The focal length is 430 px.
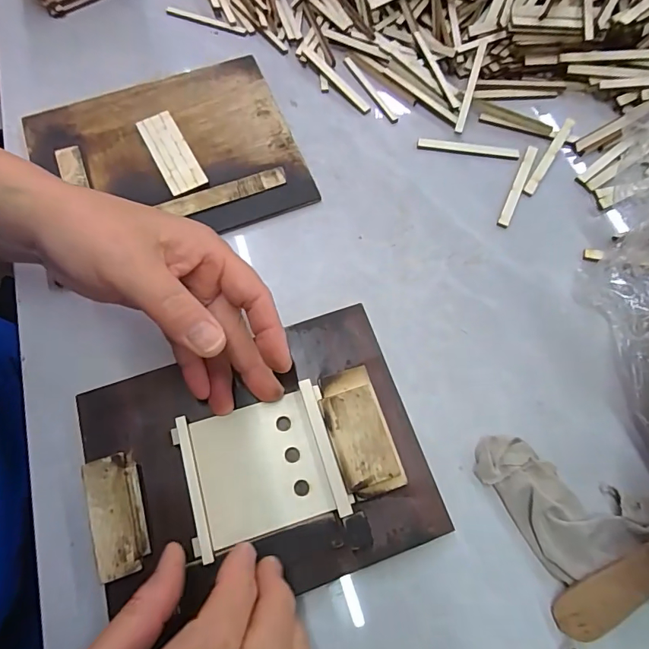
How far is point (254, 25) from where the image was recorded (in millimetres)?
385

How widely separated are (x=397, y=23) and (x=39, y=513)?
464mm

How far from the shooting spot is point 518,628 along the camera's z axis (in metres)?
0.235

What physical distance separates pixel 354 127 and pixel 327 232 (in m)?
0.103

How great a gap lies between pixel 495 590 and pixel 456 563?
2.5 cm

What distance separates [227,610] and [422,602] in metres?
0.119

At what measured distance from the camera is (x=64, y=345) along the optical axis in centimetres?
28.9

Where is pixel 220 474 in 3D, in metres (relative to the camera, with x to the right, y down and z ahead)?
(-0.061, 0.087, 0.250)

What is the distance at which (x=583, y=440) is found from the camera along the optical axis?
0.884 ft

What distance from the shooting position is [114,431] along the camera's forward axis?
26.1cm

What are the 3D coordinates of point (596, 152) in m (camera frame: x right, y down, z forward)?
(0.216, -0.137, 0.342)

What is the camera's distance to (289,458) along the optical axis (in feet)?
0.829

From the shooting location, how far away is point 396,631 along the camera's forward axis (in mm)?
235

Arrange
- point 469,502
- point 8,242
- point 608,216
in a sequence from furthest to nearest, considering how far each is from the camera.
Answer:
point 608,216 > point 469,502 > point 8,242

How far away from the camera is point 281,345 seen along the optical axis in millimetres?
236

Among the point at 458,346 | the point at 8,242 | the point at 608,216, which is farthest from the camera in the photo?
the point at 608,216

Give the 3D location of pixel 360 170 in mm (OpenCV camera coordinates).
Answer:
(28, -121, 340)

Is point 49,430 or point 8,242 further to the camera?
point 49,430

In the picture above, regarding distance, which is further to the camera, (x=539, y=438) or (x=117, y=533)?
(x=539, y=438)

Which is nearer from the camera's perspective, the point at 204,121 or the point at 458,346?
the point at 458,346

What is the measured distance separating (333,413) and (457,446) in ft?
0.266

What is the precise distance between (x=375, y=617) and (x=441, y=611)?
1.45 inches

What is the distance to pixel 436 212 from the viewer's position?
0.326 meters
